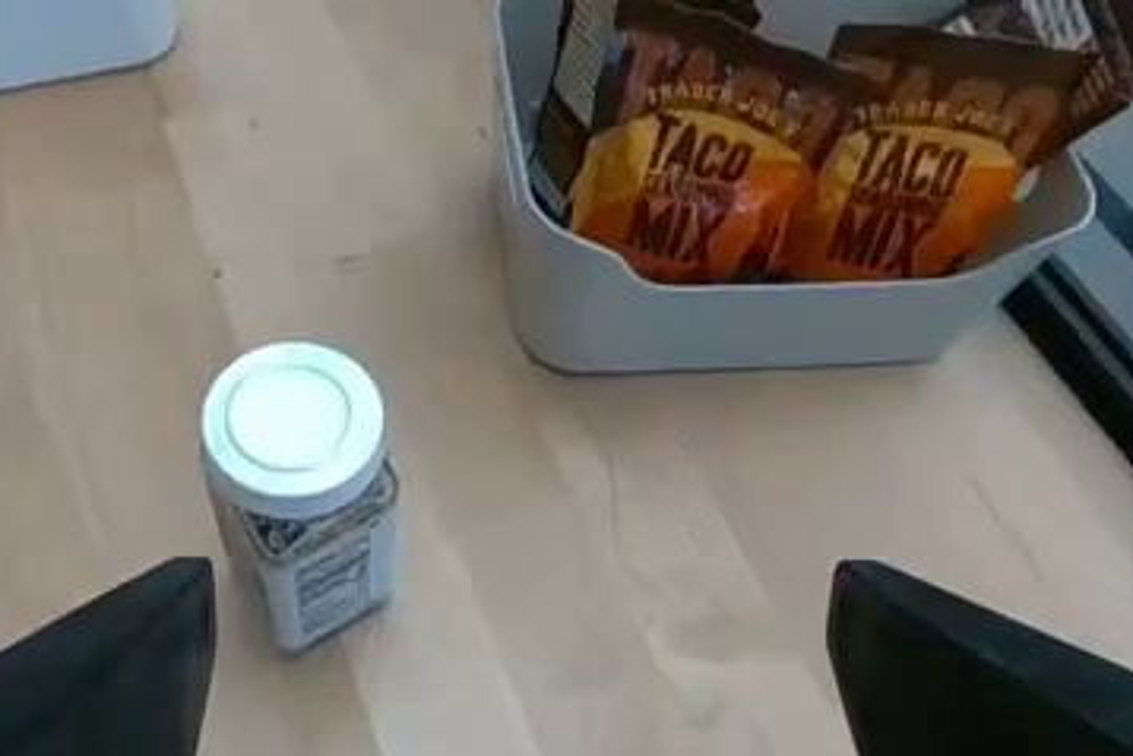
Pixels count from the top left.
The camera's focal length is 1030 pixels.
Prompt: Should I advise someone starting from the packet located at 719,102 to search to the right in the image for the white-capped jar?
(A) no (B) yes
Response: (A)

Prompt: Suppose the white cap located at 289,403 stays put and the packet located at 719,102 is blown toward it. Would the packet located at 719,102 drift to the right in the photo?
(A) no (B) yes
Response: (A)

Prompt: From the camera's own point of view, is the white-capped jar toward its right or left?
(A) left (B) right
Response: (A)

